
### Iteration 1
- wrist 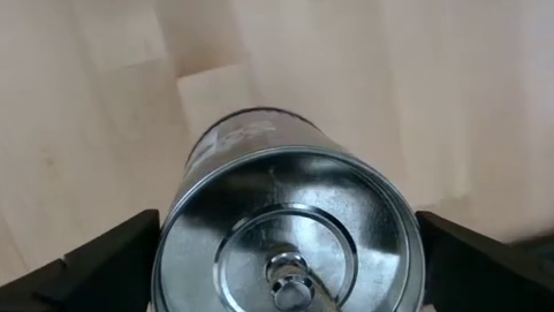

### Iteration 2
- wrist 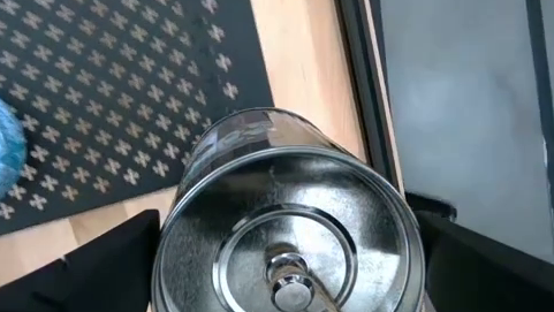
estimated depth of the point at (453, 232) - 9 cm
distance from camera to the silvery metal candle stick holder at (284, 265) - 9 cm
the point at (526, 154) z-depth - 156 cm
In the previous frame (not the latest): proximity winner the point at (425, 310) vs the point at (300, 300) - The point at (300, 300)
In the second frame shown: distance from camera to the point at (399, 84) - 135 cm
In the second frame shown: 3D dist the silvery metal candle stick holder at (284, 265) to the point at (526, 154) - 178 cm
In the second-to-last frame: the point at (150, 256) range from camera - 9 cm
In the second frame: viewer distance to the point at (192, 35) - 20 cm
